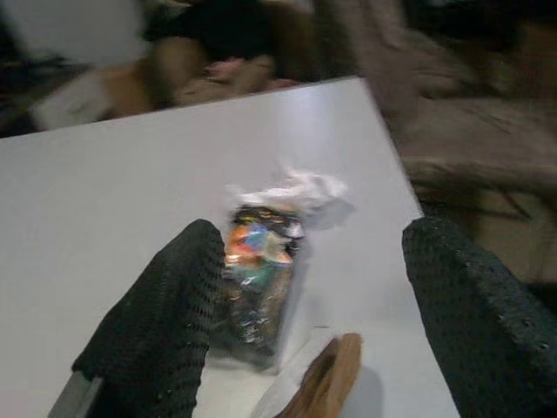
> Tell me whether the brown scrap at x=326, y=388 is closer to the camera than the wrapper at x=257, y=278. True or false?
true
